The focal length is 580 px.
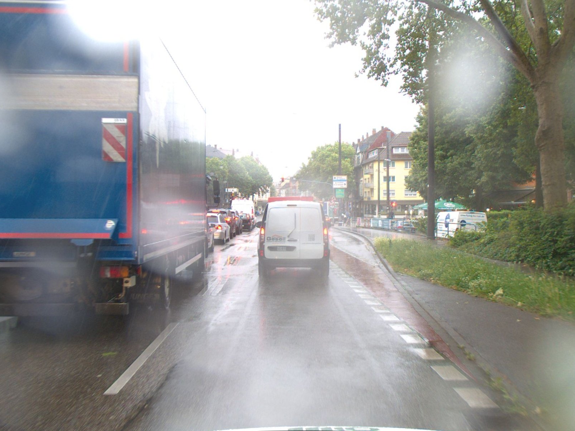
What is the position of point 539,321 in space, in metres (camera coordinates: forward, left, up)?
(7.92, -3.48, -1.39)

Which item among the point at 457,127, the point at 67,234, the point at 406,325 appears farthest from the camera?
the point at 457,127

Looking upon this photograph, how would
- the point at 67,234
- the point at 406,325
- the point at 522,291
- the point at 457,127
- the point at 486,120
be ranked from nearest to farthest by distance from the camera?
the point at 67,234, the point at 406,325, the point at 522,291, the point at 486,120, the point at 457,127

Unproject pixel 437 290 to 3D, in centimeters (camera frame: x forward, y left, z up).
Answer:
(1141, -298, -141)

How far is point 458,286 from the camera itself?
1159 centimetres

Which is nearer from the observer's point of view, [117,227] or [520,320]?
[117,227]

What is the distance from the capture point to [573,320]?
7785 millimetres

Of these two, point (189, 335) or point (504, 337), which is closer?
point (189, 335)

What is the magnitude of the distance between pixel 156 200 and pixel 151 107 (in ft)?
3.37

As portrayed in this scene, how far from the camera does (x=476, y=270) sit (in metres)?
12.1

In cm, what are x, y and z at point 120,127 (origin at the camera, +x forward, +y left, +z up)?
(659, 188, 95)

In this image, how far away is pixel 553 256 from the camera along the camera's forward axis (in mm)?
14396

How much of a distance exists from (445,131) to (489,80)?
27610 millimetres

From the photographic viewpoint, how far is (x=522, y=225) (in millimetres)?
16232

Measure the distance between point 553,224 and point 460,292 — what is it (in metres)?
5.11

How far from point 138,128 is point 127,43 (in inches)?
36.7

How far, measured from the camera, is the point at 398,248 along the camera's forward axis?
59.1ft

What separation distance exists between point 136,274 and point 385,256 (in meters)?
13.5

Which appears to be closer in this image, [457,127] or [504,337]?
[504,337]

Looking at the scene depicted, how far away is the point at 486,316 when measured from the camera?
842 centimetres

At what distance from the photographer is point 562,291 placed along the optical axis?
351 inches

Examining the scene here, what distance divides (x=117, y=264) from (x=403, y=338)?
3.46m

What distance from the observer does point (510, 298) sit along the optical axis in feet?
31.4
